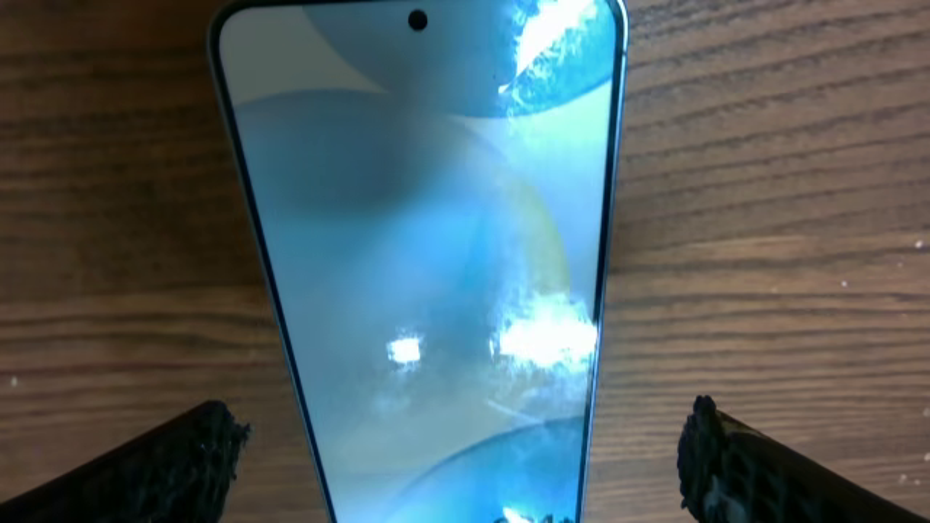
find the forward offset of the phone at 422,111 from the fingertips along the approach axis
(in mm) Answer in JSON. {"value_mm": 19}
